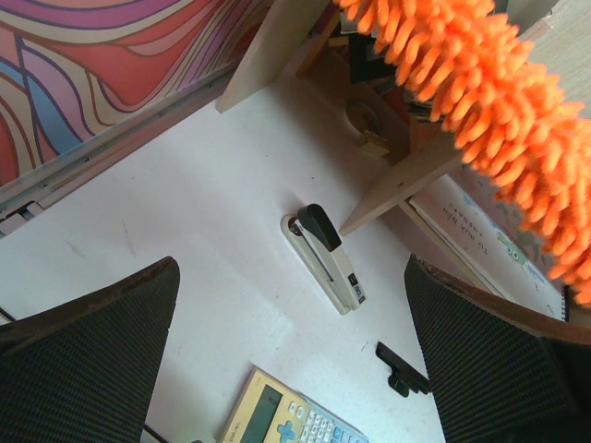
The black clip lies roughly 40.4 cm from the fingertips.
